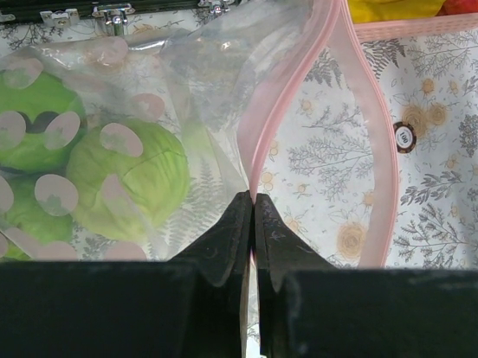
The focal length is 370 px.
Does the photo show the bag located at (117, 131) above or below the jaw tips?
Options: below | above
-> above
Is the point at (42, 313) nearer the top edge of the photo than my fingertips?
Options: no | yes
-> no
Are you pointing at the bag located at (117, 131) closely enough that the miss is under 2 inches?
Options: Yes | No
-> No
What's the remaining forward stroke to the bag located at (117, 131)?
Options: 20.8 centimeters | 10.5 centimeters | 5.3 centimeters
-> 10.5 centimeters
